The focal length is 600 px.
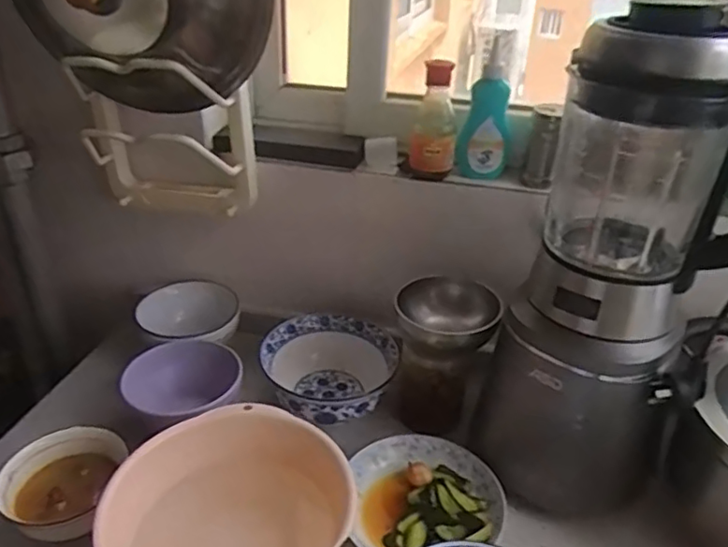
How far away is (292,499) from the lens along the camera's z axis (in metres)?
0.64

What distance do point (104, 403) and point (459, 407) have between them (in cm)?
47.1

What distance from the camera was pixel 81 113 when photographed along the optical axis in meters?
0.80

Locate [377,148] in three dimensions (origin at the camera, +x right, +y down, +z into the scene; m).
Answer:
(0.017, -0.159, 0.764)

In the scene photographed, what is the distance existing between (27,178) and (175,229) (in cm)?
19.1

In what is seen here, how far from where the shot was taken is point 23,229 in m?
0.80

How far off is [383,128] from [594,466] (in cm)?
48.1

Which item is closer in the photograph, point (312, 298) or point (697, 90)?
point (697, 90)

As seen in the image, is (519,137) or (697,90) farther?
(519,137)

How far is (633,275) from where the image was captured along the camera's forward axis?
0.55m

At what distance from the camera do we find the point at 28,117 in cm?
89.4

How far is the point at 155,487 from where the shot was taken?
0.59 meters

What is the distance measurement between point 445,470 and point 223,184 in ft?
1.46

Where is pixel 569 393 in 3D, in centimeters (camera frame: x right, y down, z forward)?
(20.5, 12.0, 60.0)

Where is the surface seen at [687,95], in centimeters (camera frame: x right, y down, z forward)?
(25.2, -13.9, 47.0)

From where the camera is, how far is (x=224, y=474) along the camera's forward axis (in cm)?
62.4

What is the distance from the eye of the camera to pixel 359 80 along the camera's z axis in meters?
0.76

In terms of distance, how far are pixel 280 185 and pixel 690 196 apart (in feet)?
1.57

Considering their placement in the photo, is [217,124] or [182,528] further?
[217,124]

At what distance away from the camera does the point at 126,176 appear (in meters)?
0.79

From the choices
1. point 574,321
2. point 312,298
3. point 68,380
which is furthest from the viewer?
point 312,298

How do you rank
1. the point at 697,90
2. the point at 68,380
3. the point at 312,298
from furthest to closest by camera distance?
the point at 312,298, the point at 68,380, the point at 697,90

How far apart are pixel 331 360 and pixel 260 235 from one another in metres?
0.20
